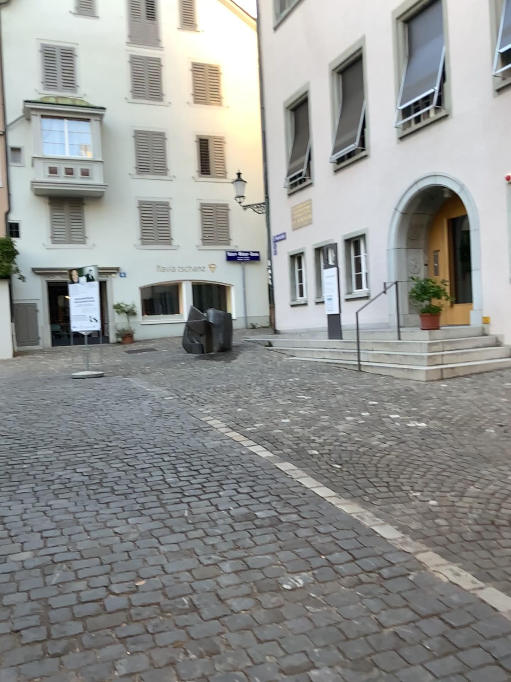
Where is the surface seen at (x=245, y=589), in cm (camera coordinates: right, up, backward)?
(-5, -124, -276)

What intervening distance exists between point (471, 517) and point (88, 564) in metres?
2.36

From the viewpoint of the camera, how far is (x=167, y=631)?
2410mm

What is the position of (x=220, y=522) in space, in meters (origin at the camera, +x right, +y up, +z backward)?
(-0.21, -1.19, -3.56)

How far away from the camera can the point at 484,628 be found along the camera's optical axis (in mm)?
2453

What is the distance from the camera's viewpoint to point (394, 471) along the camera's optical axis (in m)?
4.48

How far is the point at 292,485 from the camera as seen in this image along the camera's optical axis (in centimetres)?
432

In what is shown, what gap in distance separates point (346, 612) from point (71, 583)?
135 cm

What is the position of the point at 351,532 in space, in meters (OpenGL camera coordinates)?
(0.59, -1.21, -3.43)

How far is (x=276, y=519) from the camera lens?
3.62 m

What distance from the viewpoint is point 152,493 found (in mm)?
4090

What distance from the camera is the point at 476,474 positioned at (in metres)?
4.32

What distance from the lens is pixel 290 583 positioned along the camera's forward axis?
2818 mm

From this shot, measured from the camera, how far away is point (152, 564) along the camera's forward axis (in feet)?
9.84
